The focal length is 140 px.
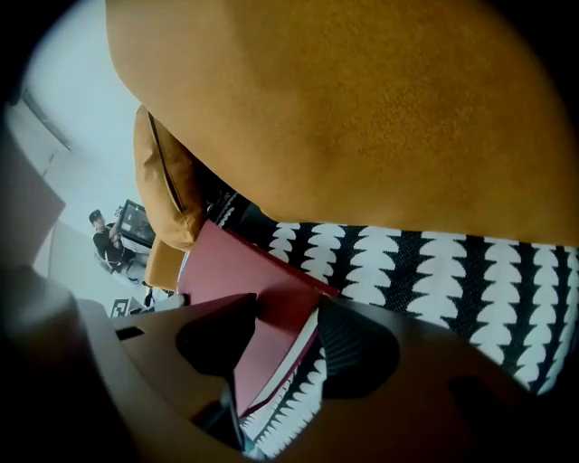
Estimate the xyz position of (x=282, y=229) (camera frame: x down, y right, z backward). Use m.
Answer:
(0.000, -0.011, -0.218)

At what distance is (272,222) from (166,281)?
73.8 cm

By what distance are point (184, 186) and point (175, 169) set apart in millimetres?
66

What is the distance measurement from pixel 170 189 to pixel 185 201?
0.050 m

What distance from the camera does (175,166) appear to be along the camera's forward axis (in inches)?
11.63

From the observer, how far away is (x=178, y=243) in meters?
0.282

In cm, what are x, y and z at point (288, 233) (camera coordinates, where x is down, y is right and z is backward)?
(0.7, -0.3, -20.8)

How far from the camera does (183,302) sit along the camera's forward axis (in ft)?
0.547

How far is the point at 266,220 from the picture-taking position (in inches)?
9.84

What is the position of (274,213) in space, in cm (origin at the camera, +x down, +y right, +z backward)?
(-2.3, -2.2, -19.9)

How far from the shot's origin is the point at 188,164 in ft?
1.082

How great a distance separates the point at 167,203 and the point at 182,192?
4.5 cm

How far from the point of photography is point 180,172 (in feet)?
0.987

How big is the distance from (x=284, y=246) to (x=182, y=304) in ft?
0.601

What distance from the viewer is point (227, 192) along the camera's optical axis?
1.589 ft

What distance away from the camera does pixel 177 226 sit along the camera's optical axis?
0.270 metres

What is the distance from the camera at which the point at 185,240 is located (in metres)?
0.275
